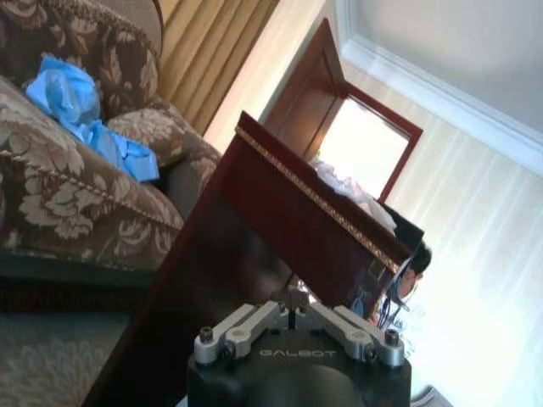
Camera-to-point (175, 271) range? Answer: About 69 centimetres from the camera.
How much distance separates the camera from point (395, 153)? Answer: Approximately 283 centimetres.
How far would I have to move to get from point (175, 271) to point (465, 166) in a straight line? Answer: Best guess: 277 centimetres.
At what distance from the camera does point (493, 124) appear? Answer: Somewhere near 253 centimetres.
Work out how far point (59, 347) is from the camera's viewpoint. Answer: That's 91 centimetres.
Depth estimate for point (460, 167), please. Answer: Its depth is about 256 centimetres.
